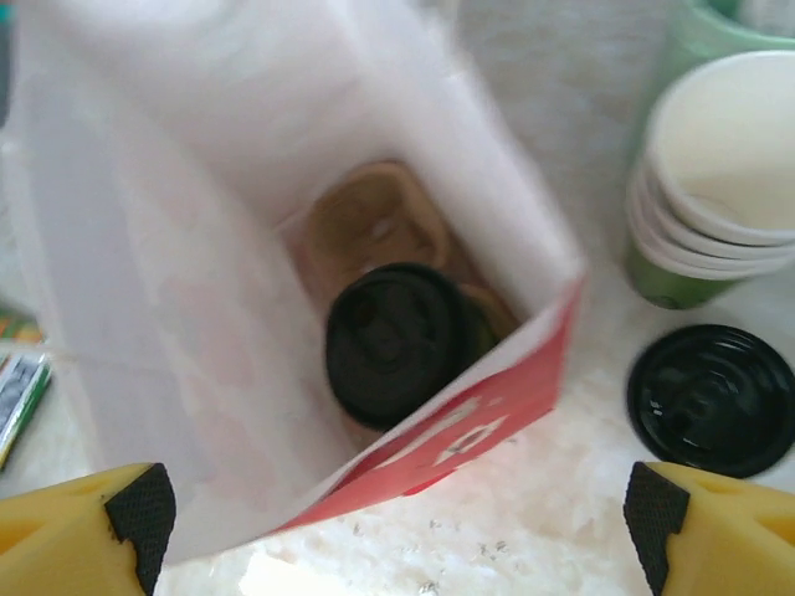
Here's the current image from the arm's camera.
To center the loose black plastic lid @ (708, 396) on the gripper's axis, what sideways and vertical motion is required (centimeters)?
Right by 19.1 cm, then down by 10.8 cm
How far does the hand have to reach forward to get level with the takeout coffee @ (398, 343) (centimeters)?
Roughly 13.6 cm
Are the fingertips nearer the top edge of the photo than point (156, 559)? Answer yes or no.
Yes
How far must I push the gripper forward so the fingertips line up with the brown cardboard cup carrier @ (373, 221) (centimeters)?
Roughly 29.4 cm
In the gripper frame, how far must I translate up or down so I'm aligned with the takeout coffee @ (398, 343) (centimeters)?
Down by 4.8 cm
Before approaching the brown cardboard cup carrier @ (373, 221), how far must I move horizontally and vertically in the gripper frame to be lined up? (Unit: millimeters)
Left by 18 mm, then down by 34 mm
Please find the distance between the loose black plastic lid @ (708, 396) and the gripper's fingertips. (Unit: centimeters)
Roughly 27.9 cm
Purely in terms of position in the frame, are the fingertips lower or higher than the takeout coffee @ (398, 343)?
Lower
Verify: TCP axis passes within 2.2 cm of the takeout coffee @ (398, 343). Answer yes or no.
No
